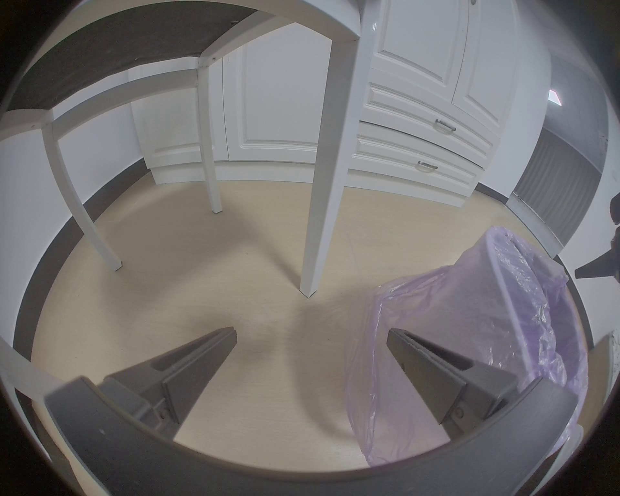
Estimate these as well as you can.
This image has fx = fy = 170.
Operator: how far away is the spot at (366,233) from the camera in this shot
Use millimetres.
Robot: ~470 mm
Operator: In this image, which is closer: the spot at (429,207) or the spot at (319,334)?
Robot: the spot at (319,334)
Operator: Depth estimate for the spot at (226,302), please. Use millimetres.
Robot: ~283 mm
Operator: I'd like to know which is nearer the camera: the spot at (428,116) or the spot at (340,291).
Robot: the spot at (340,291)
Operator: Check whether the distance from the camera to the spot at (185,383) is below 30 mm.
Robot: no
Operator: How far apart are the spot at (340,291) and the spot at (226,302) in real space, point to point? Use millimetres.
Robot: ~220 mm
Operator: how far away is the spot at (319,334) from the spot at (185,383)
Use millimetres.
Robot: ~247 mm
